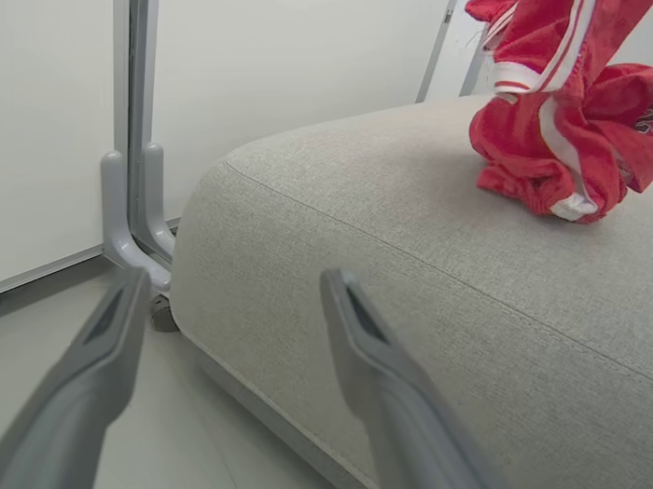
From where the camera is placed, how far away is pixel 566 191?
0.384 m

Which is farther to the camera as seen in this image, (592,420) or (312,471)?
(312,471)

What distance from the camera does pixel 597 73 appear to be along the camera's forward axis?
355 millimetres

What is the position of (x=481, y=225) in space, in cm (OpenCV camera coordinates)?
(12.5, -1.5, 39.8)

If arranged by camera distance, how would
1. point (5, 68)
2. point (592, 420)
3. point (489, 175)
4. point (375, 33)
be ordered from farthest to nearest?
1. point (375, 33)
2. point (5, 68)
3. point (489, 175)
4. point (592, 420)

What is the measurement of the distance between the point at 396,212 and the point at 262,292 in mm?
145

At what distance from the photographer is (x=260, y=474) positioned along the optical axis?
539 mm

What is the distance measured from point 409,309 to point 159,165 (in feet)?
1.827

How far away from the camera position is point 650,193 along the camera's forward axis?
531 millimetres

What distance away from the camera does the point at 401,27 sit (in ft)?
4.050

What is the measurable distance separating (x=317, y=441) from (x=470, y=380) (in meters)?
0.182

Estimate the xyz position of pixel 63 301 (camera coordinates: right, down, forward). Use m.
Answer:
(-0.433, 0.095, 0.694)

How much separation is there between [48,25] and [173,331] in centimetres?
46.2

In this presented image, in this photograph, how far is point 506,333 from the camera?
337mm

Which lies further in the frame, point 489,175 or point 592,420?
point 489,175

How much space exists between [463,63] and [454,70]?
0.030 metres

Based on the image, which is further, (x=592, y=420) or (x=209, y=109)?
(x=209, y=109)

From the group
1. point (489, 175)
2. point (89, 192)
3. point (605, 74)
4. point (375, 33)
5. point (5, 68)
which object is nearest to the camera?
point (605, 74)

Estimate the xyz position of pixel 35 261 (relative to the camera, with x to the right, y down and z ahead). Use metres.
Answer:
(-0.436, 0.025, 0.624)

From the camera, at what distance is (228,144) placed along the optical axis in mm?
887

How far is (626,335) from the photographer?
32.6 centimetres

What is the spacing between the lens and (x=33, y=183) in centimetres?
57.1

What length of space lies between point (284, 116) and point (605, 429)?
840 mm
